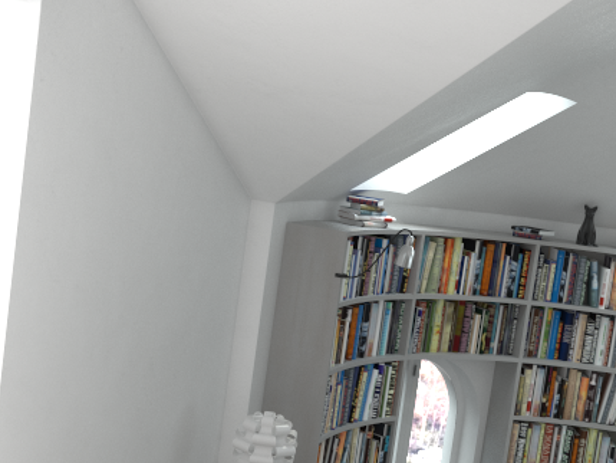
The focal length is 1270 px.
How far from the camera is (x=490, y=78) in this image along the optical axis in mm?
5279

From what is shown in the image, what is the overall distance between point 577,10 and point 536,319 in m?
4.12

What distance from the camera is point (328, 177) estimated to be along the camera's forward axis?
6.53m

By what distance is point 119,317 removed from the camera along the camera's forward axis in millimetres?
5148

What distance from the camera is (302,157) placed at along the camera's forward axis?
19.5 feet

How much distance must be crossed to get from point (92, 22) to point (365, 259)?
312 cm

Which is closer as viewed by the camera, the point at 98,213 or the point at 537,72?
the point at 98,213

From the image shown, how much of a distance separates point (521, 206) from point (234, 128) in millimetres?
3048

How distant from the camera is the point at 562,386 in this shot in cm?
828

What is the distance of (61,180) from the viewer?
4.44m

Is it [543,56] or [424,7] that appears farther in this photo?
[543,56]

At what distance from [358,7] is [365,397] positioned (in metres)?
3.53

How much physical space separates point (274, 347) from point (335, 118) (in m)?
1.95

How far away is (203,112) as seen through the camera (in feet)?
18.7

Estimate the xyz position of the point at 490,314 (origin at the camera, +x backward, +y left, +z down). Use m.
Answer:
(-8.14, -1.17, 0.53)

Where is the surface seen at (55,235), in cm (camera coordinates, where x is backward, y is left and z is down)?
(-445, 88, 1)

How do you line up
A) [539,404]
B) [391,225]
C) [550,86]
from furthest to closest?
[539,404], [391,225], [550,86]

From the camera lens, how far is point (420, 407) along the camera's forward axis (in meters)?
28.5

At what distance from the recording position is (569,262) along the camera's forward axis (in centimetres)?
821

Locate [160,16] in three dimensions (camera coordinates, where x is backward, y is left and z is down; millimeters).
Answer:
(-4885, 561, -816)

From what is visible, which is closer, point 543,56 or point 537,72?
point 543,56

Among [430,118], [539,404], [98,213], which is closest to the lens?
[98,213]

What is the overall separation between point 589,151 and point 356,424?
7.08ft
